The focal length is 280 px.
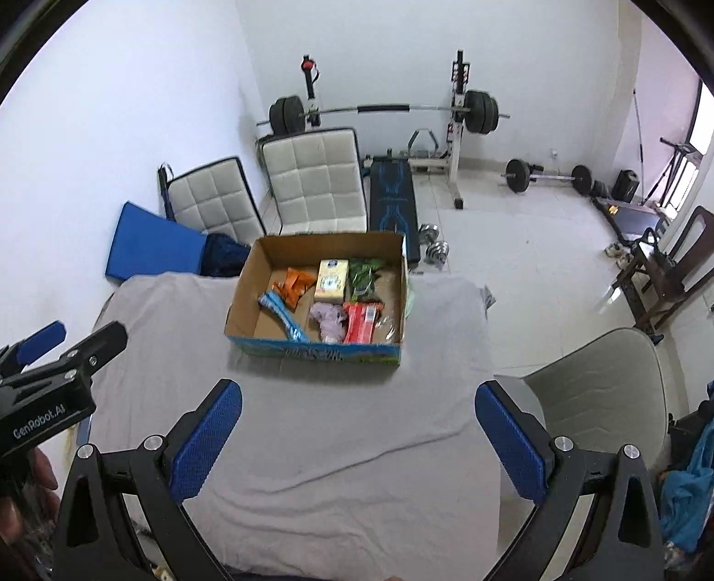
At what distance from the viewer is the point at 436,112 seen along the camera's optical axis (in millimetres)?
1691

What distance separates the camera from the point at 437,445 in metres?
0.412

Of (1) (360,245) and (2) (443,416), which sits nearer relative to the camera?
(2) (443,416)

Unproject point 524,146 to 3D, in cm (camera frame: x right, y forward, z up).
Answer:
(139.7, 183.5, 122.7)

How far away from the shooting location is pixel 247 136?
1.667 meters

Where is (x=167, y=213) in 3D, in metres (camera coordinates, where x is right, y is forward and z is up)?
(-0.825, 0.995, 0.341)

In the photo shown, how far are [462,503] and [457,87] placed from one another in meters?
1.969

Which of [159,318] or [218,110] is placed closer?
[159,318]

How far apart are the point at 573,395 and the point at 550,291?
3.430 feet

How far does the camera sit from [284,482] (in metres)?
0.390

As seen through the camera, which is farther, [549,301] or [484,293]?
[549,301]

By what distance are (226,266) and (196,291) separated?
0.402 metres

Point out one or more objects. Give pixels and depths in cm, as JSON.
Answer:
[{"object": "pink cloth", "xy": [330, 318], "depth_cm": 53.7}, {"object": "open cardboard box", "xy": [243, 302], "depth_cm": 54.2}, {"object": "grey chair", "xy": [593, 380], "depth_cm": 47.3}, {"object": "red packet", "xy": [362, 323], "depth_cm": 51.8}]

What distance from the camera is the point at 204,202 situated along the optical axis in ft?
3.444

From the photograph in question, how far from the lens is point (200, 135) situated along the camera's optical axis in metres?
1.165

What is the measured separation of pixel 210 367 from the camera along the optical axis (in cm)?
53.4

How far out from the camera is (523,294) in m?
1.375

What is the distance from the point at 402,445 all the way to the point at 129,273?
982 mm
